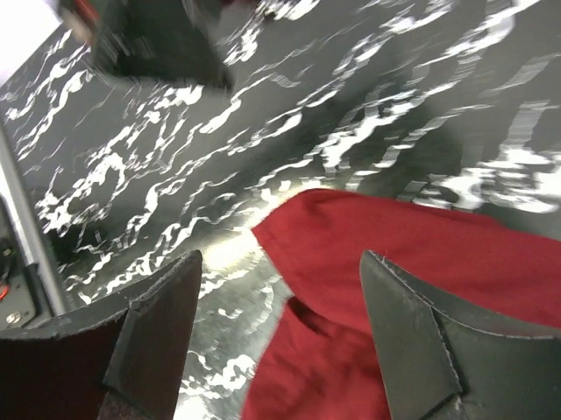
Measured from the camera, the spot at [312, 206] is 32.9 centimeters away.
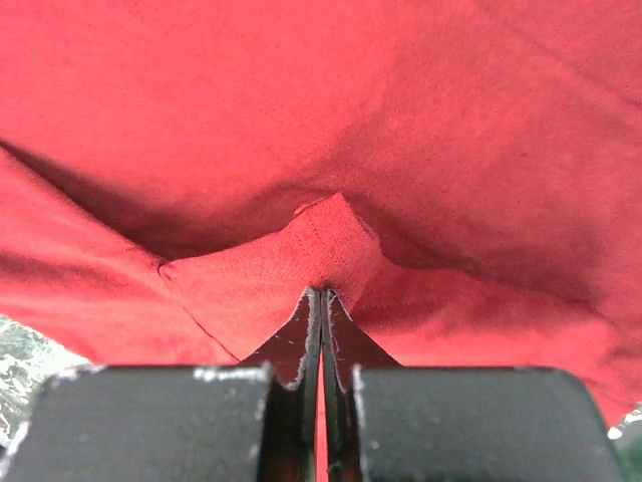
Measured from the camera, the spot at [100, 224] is 21.9 centimeters away.
